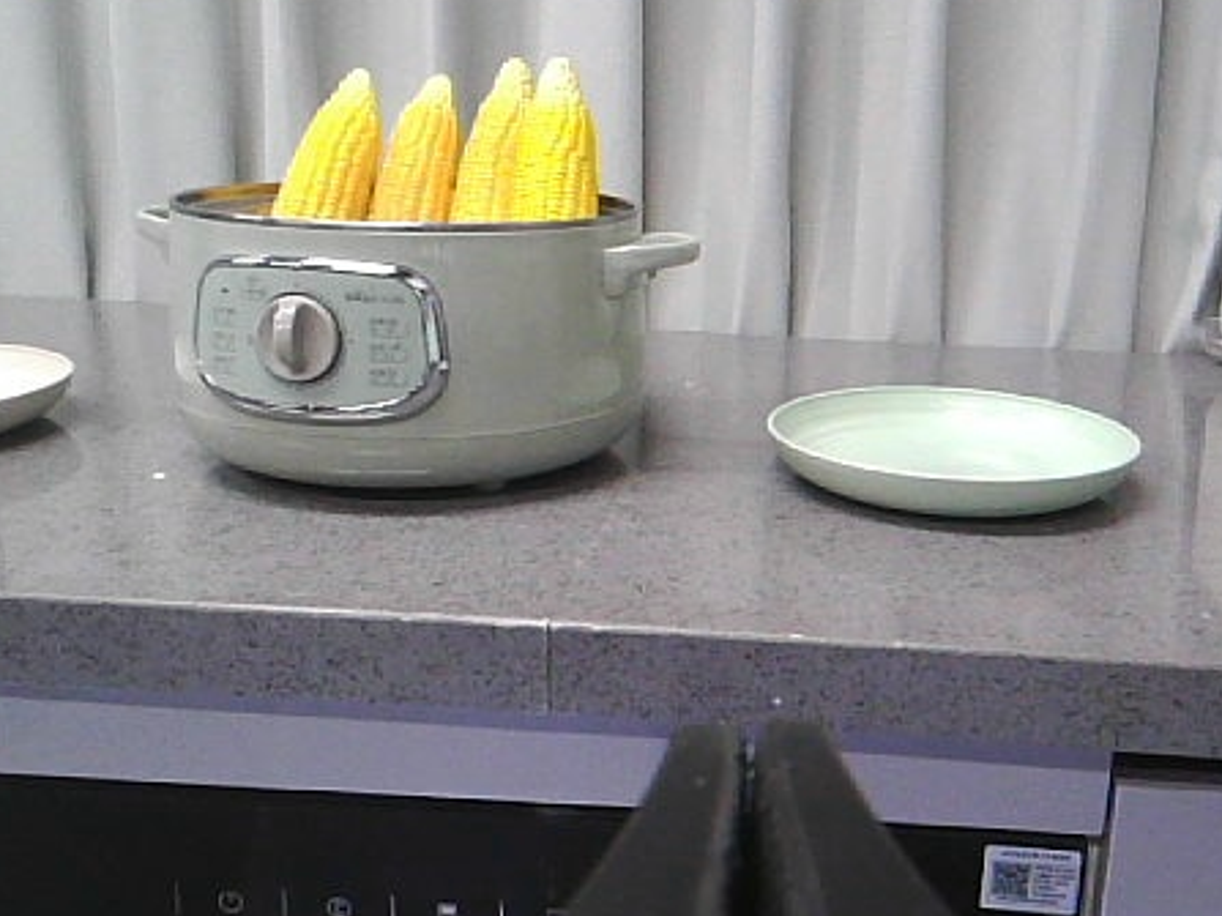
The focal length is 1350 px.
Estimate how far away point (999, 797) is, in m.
0.55
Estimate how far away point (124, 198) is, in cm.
115.9
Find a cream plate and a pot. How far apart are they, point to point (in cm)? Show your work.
Cream plate: at (958, 452), depth: about 76.9 cm
Pot: at (351, 351), depth: about 61.6 cm
Difference across the image: about 30.2 cm
Depth difference = 76.9 - 61.6 = 15.3 cm
Total distance = sqrt(difference across the image^2 + depth difference^2) = sqrt(30.2^2 + 15.3^2) = 33.9 cm
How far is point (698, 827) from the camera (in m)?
0.10
